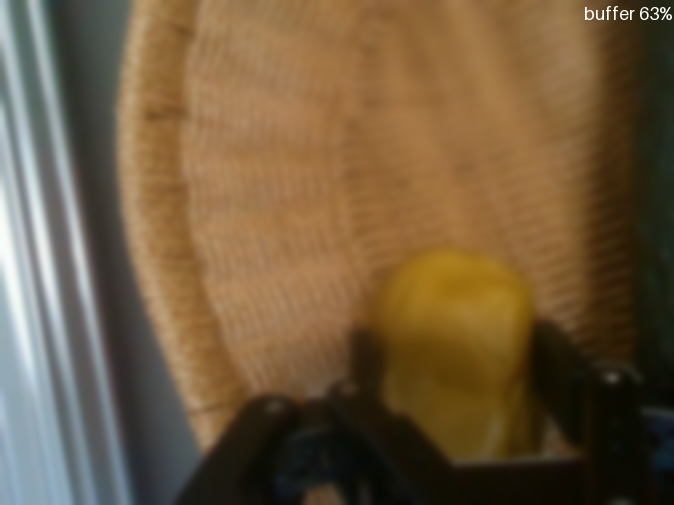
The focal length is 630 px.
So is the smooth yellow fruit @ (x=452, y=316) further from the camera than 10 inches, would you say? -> no
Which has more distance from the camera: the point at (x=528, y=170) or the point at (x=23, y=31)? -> Of the pair the point at (x=23, y=31) and the point at (x=528, y=170), the one farther out is the point at (x=23, y=31).
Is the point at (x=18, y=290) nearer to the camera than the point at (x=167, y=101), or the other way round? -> Of the point at (x=167, y=101) and the point at (x=18, y=290), nearest the camera position is the point at (x=167, y=101).
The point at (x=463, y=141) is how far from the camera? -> The point at (x=463, y=141) has a depth from the camera of 8.8 inches.
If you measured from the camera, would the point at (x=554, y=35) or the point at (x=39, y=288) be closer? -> In the comparison between the point at (x=554, y=35) and the point at (x=39, y=288), the closer to the camera is the point at (x=554, y=35).
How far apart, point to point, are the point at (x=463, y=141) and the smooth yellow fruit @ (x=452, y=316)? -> Going straight from the point at (x=463, y=141) to the smooth yellow fruit @ (x=452, y=316) covers 3.1 inches.
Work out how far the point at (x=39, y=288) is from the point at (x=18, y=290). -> The point at (x=39, y=288) and the point at (x=18, y=290) sit about 0.5 inches from each other.
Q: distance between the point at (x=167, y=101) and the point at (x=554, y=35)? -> The distance of the point at (x=167, y=101) from the point at (x=554, y=35) is about 5.1 inches.
